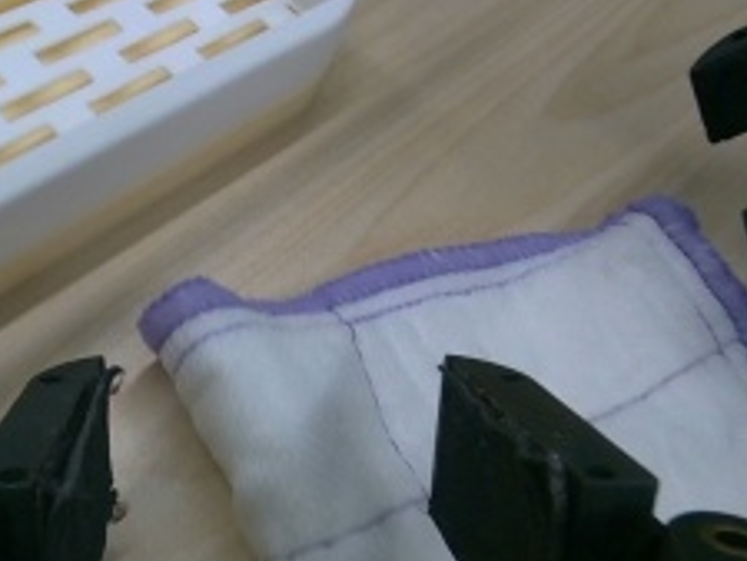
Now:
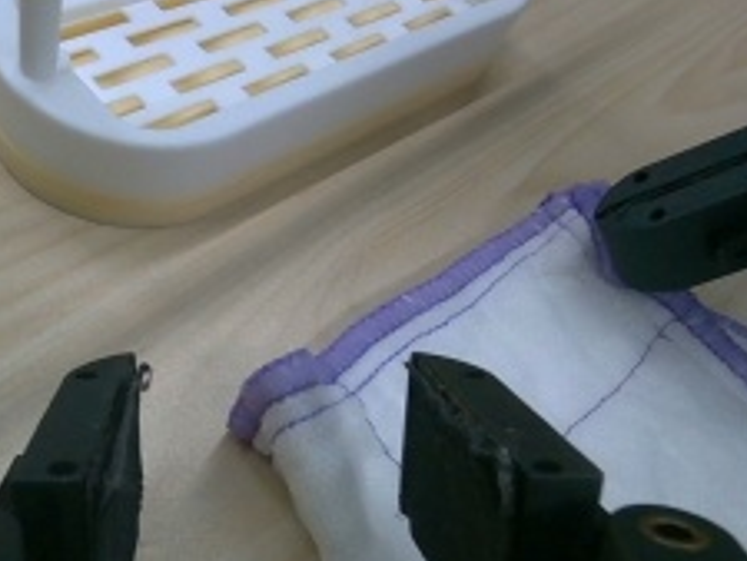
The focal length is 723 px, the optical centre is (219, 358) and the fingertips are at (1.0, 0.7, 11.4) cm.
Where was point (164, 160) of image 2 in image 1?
out of view
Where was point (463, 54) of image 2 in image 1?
[281, 80]
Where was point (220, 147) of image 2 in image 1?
out of view
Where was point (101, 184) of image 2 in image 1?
out of view
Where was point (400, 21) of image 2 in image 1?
[194, 46]
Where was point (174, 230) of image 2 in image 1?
out of view
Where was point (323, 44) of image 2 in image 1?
[83, 92]
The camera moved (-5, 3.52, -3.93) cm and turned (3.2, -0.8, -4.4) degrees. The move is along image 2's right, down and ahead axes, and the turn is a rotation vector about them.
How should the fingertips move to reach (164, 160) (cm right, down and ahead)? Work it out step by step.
Same point in image 1: out of view, so can't triangulate
Depth by eye ≈ 14.5 cm
Right of the camera = (x − centre x) × depth / focal length = (164 − 219) × 14.5 / 723 = -1.1 cm
Down from the camera = (y − centre y) × depth / focal length = (160 − 358) × 14.5 / 723 = -4.0 cm
Offset = (right, down, depth) − fingertips = (-1.1, -4.0, 14.5) − (1.0, 0.7, 11.4) = (-2.1, -4.7, 3.1) cm
Between the fingers? no
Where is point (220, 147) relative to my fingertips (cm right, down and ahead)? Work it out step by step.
Same point in image 1: out of view, so can't triangulate
Depth by eye ≈ 14.9 cm
Right of the camera = (x − centre x) × depth / focal length = (220 − 219) × 14.9 / 723 = 0.0 cm
Down from the camera = (y − centre y) × depth / focal length = (147 − 358) × 14.9 / 723 = -4.3 cm
Offset = (right, down, depth) − fingertips = (0.0, -4.3, 14.9) − (1.0, 0.7, 11.4) = (-1.0, -5.0, 3.5) cm
Between the fingers? no
